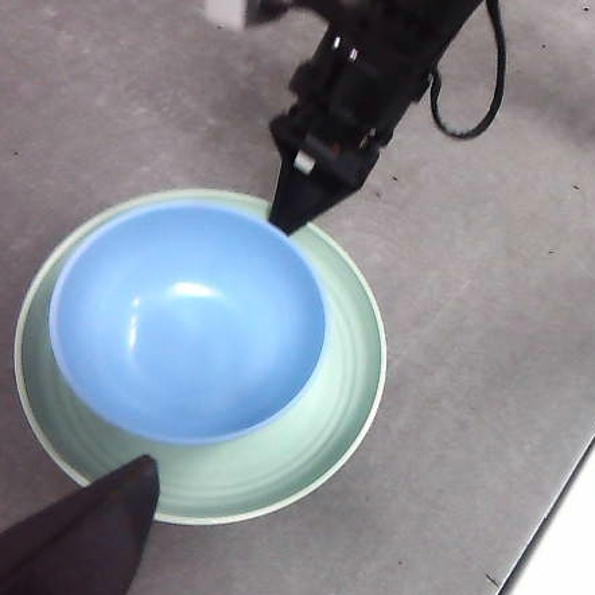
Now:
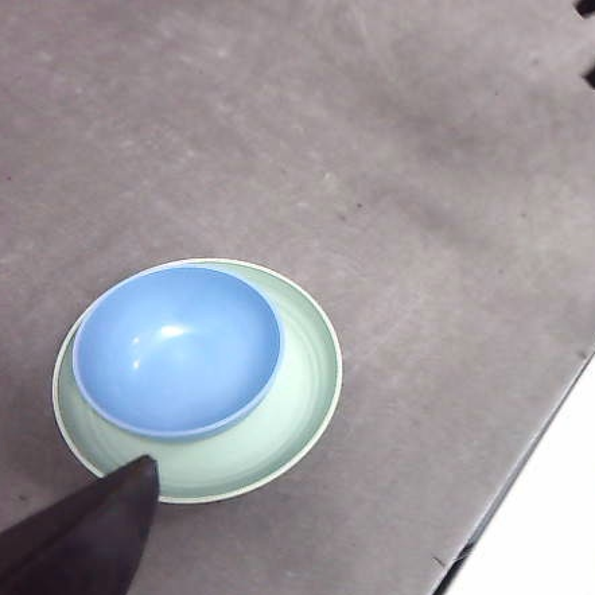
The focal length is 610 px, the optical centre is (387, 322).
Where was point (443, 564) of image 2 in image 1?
[496, 583]
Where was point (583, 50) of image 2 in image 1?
out of view
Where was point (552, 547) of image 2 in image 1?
out of view
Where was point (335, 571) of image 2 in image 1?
[381, 591]
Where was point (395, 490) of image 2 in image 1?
[442, 501]
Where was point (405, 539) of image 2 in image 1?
[455, 555]
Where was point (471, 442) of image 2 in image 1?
[523, 446]
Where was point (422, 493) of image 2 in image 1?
[471, 504]
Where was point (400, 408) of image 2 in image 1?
[445, 409]
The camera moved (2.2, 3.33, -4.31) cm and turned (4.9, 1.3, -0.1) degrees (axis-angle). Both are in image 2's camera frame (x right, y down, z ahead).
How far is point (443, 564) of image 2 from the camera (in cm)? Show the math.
In image 1: (496, 583)
Lens distortion: small
With the camera's turn undone = (496, 583) rotated by (-4.9, -1.3, 0.1) degrees = (485, 646)
Shift in y = 646 - 564 = 82 px
Pixels from centre = 646 - 322 = 324 px
Depth = (focal length · move down - pixels from centre · move ahead) / shift = (610 · 3.33 - 324 · (-4.31)) / 82 = (2031.3 - (-1396.44)) / 82 = 3427.74 / 82 = 41.8 cm
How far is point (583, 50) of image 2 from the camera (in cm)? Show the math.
In image 1: out of view, so can't triangulate
Depth ≈ 79.0 cm
